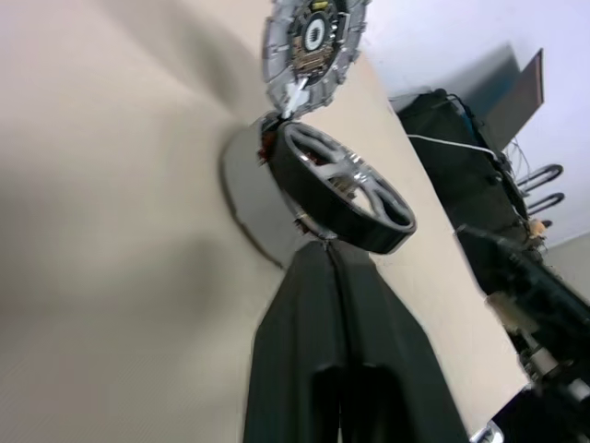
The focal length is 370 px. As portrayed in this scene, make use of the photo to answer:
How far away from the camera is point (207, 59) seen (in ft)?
0.75

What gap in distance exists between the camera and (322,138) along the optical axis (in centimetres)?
20.4

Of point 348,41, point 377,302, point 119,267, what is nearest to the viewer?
point 377,302

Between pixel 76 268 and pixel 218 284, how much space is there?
0.170ft

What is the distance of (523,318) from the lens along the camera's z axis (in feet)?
0.53

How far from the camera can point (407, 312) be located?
0.07 m

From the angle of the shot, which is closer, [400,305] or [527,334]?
[400,305]

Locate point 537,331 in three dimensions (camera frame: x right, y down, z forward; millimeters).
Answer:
(107, 49, 157)

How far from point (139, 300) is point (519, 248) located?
0.529ft

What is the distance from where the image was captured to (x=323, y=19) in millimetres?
196

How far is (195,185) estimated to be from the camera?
0.533ft

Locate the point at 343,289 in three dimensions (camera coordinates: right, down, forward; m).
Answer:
(0.009, 0.013, 0.071)

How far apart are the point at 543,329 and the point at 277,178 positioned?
134 mm

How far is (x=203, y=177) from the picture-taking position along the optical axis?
0.556ft

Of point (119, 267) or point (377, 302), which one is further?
point (119, 267)

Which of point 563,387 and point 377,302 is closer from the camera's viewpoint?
point 377,302

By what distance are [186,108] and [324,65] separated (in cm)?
8.6

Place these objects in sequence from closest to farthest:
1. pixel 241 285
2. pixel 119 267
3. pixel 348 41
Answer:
pixel 119 267
pixel 241 285
pixel 348 41

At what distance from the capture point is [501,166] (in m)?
1.00

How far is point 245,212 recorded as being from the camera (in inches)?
6.41

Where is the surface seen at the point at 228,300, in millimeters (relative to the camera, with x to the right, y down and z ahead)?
(-27, 31, 141)

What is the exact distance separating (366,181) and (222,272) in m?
0.10
